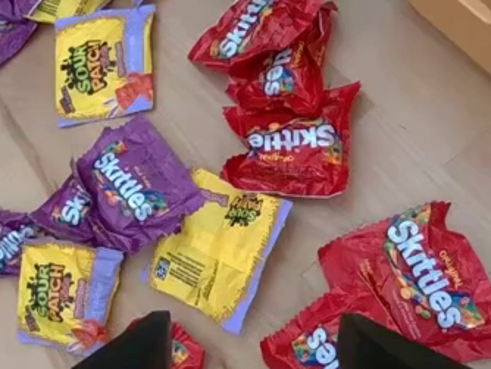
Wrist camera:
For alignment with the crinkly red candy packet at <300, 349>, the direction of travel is right.
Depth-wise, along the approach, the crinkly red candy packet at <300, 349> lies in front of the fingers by 11.9 cm.
